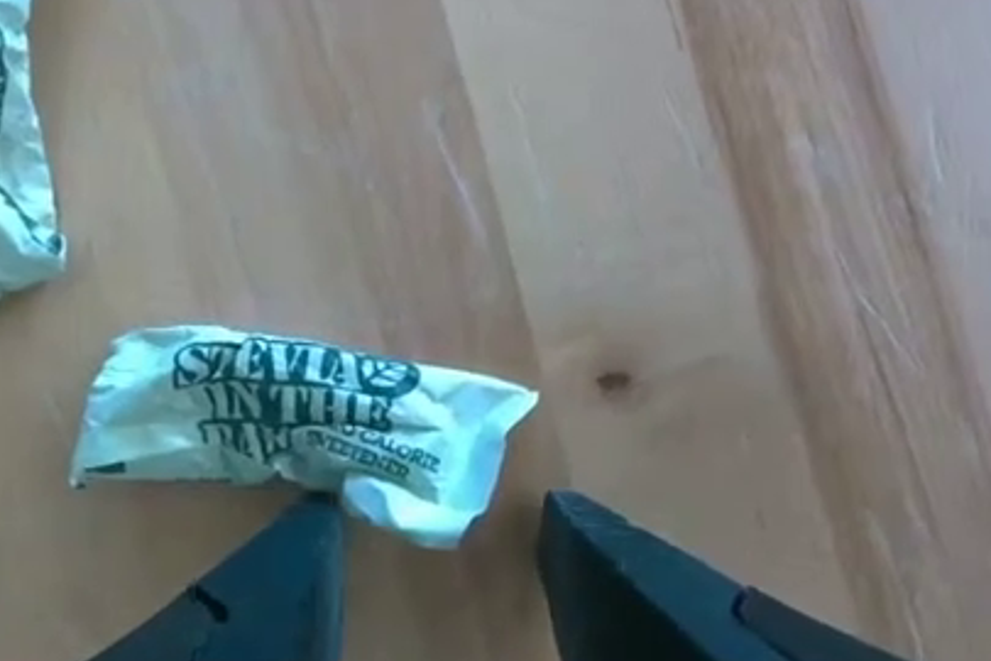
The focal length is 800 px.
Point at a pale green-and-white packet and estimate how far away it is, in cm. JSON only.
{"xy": [221, 402], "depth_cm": 9.9}
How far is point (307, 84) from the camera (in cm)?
10.5
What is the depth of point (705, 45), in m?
0.104
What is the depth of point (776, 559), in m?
0.101
